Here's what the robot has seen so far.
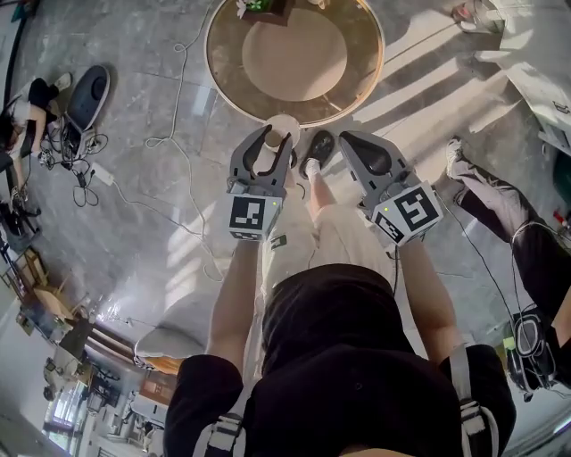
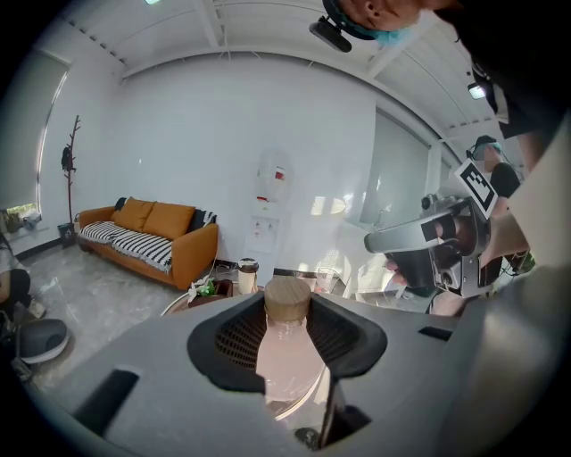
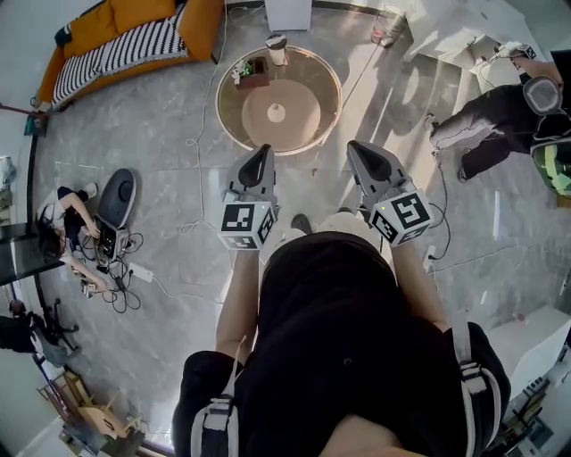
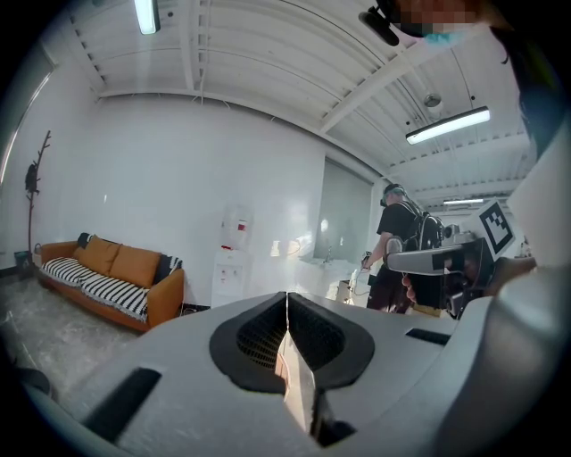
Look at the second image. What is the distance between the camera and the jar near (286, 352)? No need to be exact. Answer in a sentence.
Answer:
By my estimate, the jar near (286, 352) is 14 inches from the camera.
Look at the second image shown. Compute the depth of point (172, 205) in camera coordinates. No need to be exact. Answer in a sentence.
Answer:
The estimated depth of point (172, 205) from the camera is 46 inches.
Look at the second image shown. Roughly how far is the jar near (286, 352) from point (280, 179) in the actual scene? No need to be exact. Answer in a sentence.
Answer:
The vector from the jar near (286, 352) to point (280, 179) has a length of 44 inches.
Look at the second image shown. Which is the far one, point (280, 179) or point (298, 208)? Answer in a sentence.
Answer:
Checking point (280, 179) against point (298, 208), the farther from the camera turns out to be point (298, 208).
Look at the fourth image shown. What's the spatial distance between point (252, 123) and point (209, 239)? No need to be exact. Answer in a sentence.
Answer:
The segment joining point (252, 123) and point (209, 239) has a length of 64 inches.
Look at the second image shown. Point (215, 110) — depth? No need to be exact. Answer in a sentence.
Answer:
Point (215, 110) appears at a camera distance of 44 inches.
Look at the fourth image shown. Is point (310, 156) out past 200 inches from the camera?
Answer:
No.
